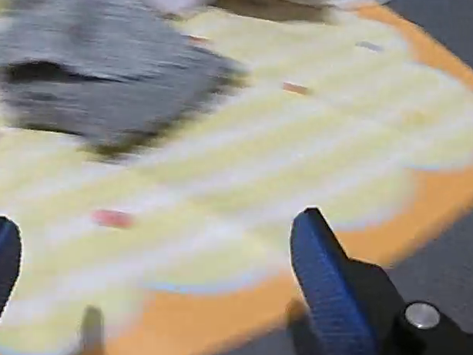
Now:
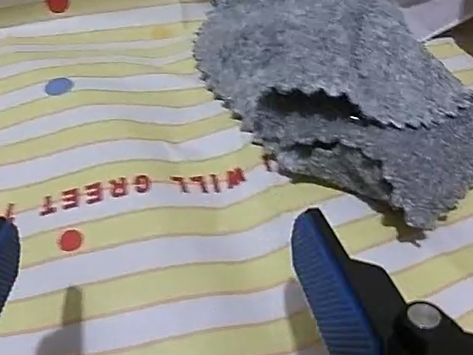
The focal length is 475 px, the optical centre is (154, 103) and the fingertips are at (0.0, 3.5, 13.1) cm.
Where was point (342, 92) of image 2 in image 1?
[47, 58]
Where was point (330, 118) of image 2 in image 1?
[48, 80]
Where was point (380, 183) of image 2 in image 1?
[82, 121]
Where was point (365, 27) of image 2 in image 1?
[100, 8]
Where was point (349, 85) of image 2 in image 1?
[63, 53]
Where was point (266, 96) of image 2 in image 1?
out of view
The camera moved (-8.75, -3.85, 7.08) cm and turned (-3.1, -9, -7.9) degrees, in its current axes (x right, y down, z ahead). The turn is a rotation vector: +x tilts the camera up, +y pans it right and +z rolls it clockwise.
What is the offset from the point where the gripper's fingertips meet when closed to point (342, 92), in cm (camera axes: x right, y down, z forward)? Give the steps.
Same point in image 1: (47, 58)
Lens distortion: noticeable, but triangulation still works here
Without the rotation = (47, 58) rotated by (3.1, 9, 7.9) degrees = (131, 24)
Parallax in x = 131 - 342 = -211 px
Pixels from centre = 131 - 154 = -23 px
Depth = (focal length × move right - pixels from centre × move ahead) / parallax = (475 × (-8.75) - (-23) × 7.08) / (-211) = (-4156.25 - (-162.84)) / (-211) = -3993.41 / (-211) = 18.9 cm
Right of the camera ≈ 8.0 cm
Down from the camera ≈ -0.5 cm
Offset = (right, down, depth) - fingertips = (8.0, -0.5, 18.9) - (0.0, 3.5, 13.1) = (8.0, -4.0, 5.8) cm
Is that point where the fingertips would close? no
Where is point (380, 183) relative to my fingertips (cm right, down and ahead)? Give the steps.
Same point in image 1: (82, 121)
Lens distortion: too large to triangulate
Depth ≈ 16.3 cm
Right of the camera ≈ 8.5 cm
Down from the camera ≈ 3.0 cm
Offset = (right, down, depth) - fingertips = (8.5, 3.0, 16.3) - (0.0, 3.5, 13.1) = (8.5, -0.5, 3.2) cm
Is that point where the fingertips would close? no
